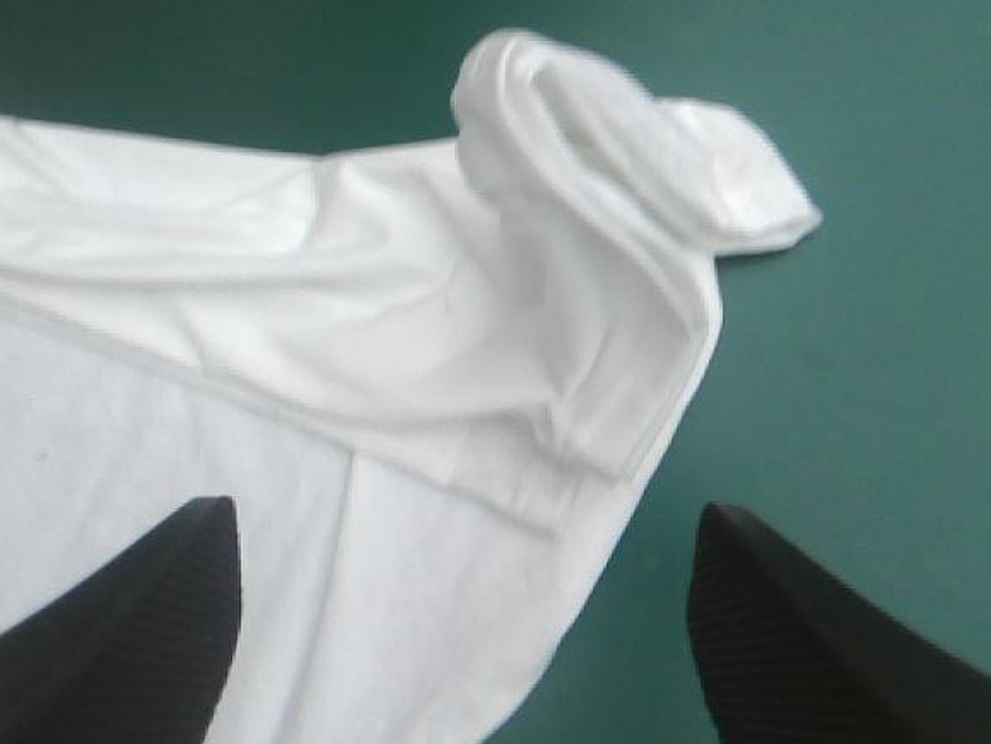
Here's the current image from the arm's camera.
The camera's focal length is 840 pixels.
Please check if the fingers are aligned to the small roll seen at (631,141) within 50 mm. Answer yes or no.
No

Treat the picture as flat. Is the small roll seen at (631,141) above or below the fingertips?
Above

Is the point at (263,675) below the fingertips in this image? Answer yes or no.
Yes

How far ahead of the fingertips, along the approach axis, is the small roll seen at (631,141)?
About 244 mm

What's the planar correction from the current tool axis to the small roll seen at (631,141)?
68 mm to the right, 27 mm up

